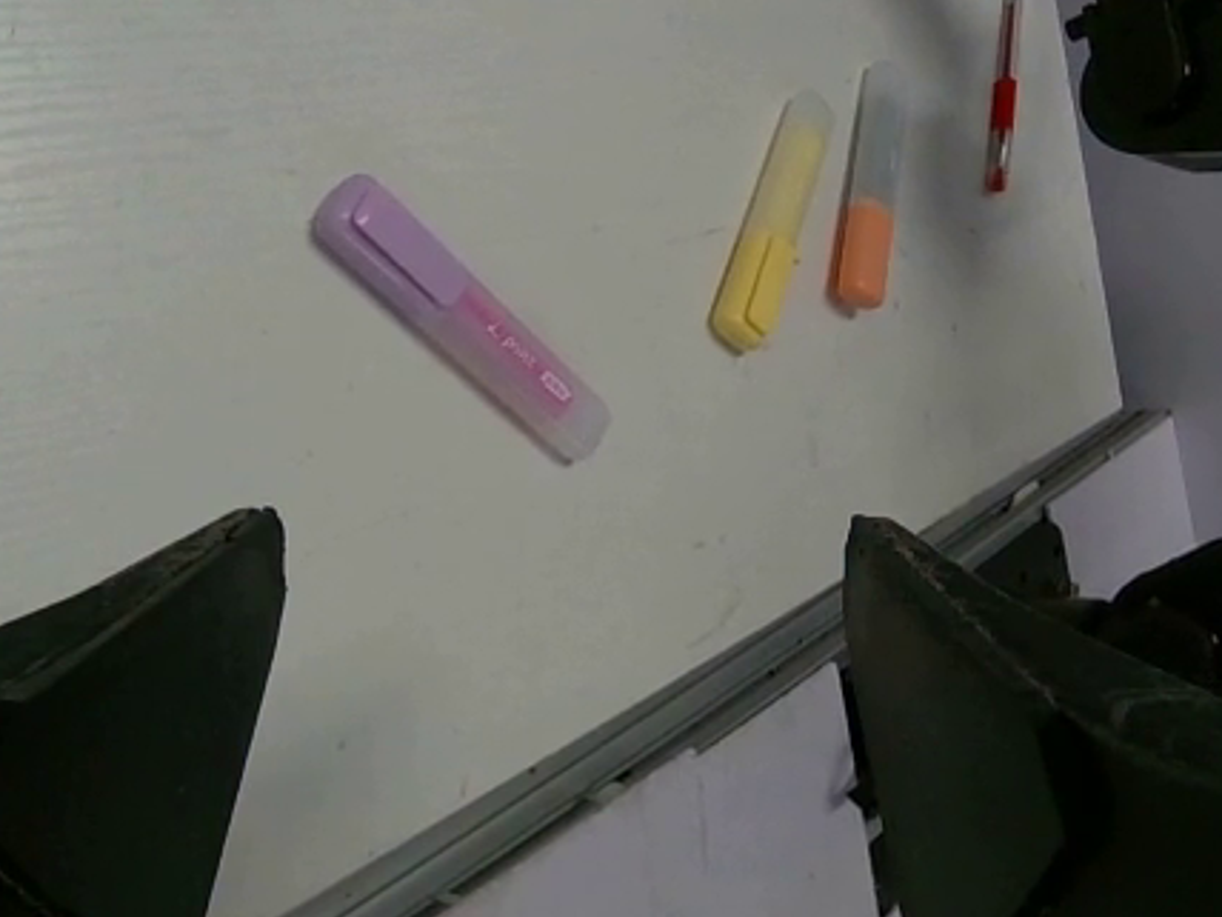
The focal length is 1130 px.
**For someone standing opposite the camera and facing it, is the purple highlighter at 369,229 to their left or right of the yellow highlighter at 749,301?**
right

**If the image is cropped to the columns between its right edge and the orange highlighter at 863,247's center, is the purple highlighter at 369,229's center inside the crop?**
no

